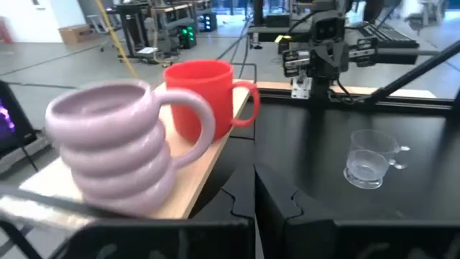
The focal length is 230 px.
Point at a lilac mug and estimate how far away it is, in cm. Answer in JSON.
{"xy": [104, 126], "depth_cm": 16.0}
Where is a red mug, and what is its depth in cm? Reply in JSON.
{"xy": [208, 85], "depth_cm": 26.2}
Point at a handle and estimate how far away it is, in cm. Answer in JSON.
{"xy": [175, 96], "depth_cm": 21.0}
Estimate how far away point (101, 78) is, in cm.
364.7
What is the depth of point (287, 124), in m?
0.627
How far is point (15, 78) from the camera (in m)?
3.845
